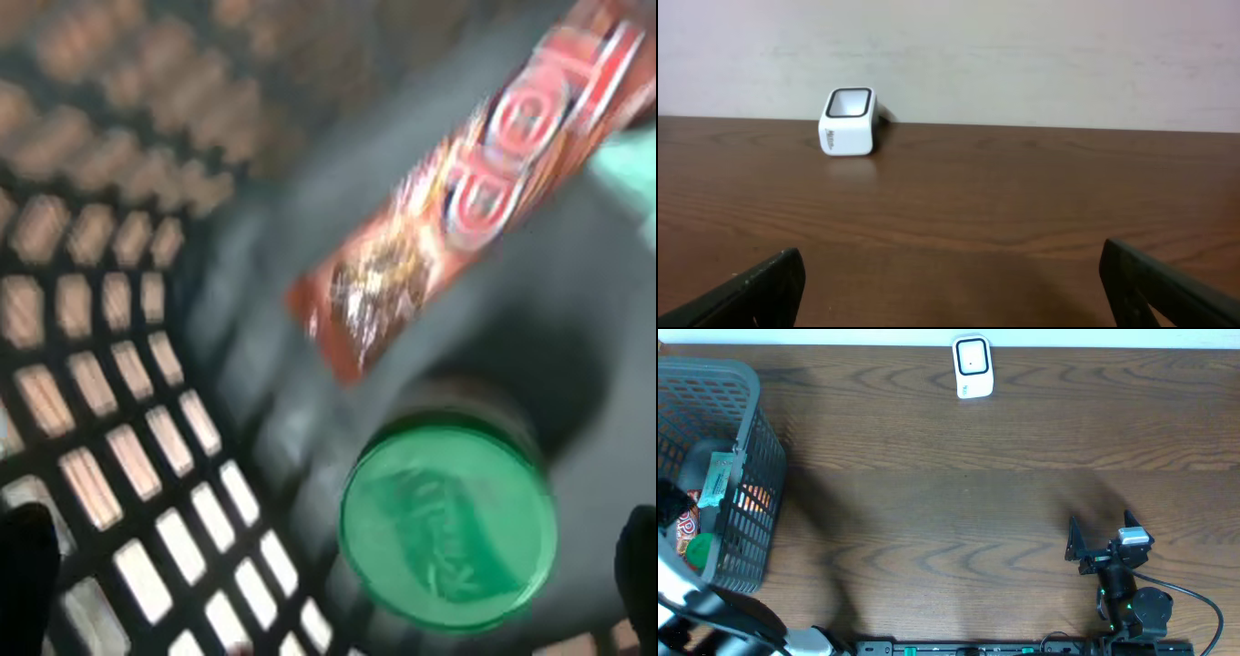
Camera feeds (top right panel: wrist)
Q: Compared with the jaws, is the scanner at (848, 121) on the left or the right?
A: left
Q: Give the depth of the scanner at (848, 121) relative to the camera. In cm, please.
A: 46.9 cm
